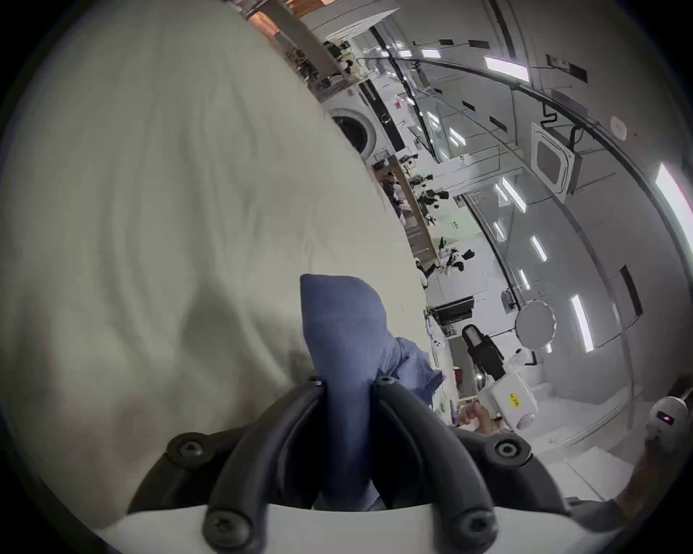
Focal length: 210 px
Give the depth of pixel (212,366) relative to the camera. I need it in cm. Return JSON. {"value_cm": 10.8}
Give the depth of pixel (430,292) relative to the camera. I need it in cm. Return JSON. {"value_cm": 492.4}
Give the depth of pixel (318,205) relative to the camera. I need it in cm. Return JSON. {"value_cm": 31.9}
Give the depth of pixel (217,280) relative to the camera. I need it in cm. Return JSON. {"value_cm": 13.2}
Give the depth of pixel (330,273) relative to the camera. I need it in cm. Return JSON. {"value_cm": 28.6}
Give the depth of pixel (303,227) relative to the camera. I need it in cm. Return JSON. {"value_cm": 25.9}
